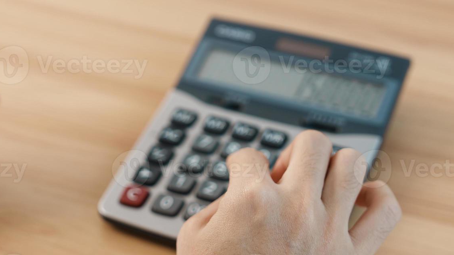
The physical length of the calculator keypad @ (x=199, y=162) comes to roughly 0.128 m.
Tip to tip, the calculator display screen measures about 0.112 m.
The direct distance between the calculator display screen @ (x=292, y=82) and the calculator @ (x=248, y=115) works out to 0.040 m.
